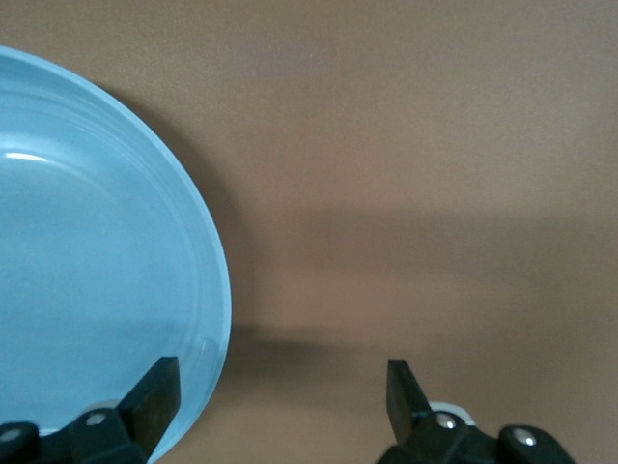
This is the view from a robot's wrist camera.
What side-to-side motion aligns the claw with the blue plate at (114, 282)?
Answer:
79 mm left to line up with the blue plate at (114, 282).
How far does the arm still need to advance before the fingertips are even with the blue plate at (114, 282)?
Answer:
11 mm.
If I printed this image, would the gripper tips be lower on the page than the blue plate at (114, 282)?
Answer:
Yes.
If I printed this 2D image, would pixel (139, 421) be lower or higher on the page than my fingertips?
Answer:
In the 2D image, pixel (139, 421) appears lower than the fingertips.
